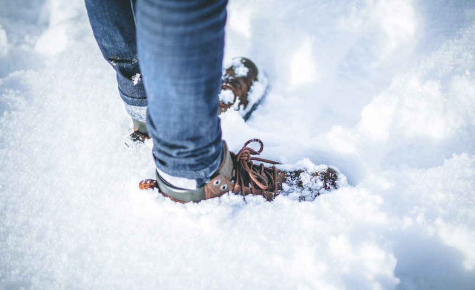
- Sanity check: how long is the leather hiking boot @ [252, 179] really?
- Probably 285 mm.
